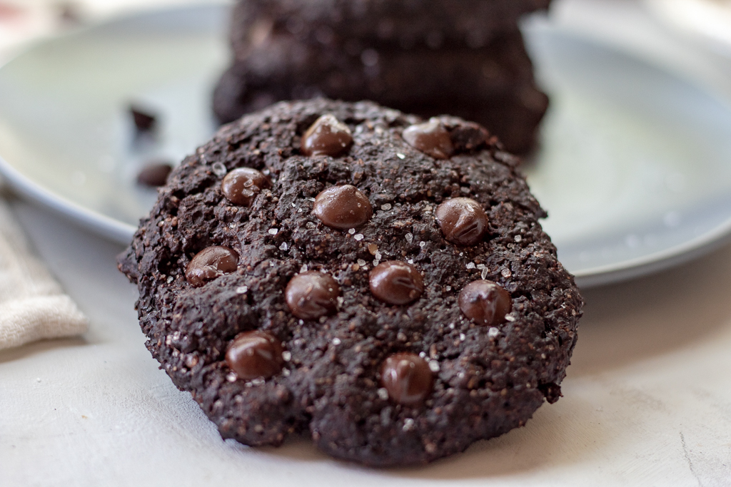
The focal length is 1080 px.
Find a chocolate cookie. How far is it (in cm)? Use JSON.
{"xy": [353, 282], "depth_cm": 19.1}
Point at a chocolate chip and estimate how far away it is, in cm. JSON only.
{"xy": [254, 355], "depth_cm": 18.2}
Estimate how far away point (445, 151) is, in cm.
21.3
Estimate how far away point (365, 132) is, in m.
0.214
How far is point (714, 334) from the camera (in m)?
0.232
